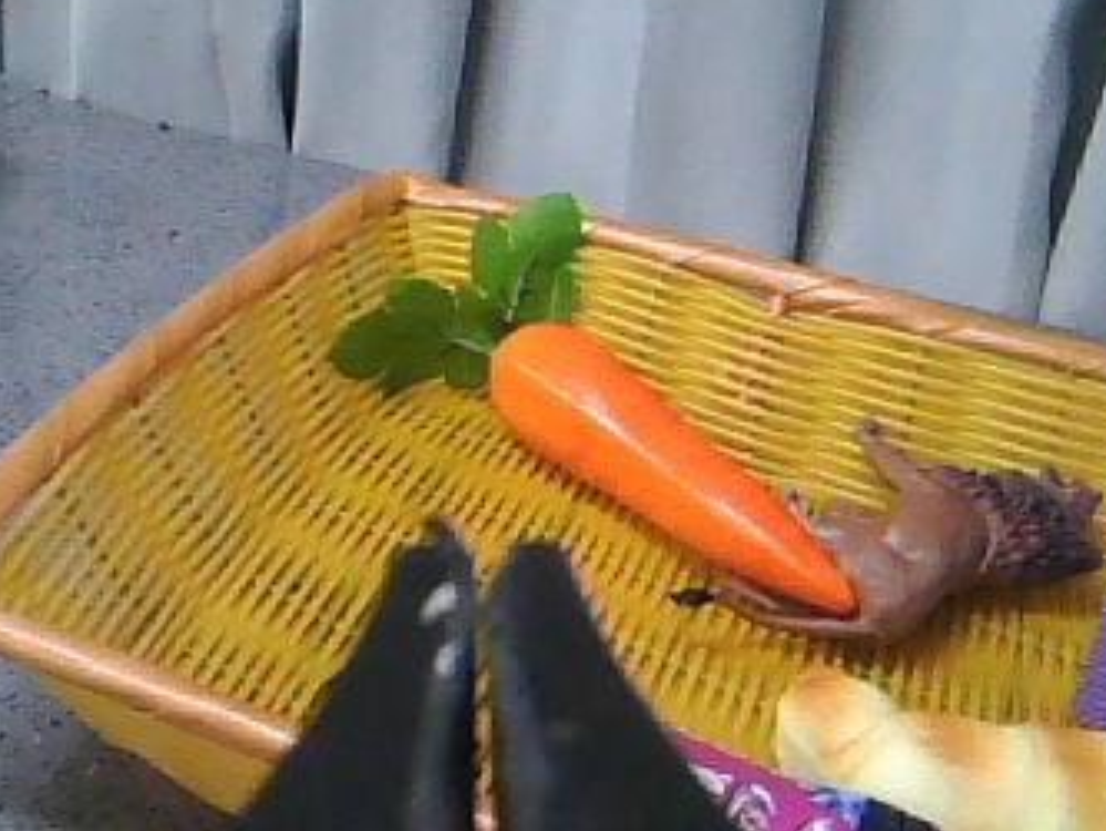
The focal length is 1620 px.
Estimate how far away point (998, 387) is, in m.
0.529
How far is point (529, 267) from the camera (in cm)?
57.0
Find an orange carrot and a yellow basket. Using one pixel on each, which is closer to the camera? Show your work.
Orange carrot: at (566, 390), depth ≈ 51.8 cm
Yellow basket: at (181, 540), depth ≈ 45.1 cm
Comparison: 45.1 < 51.8
Answer: yellow basket
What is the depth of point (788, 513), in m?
0.477
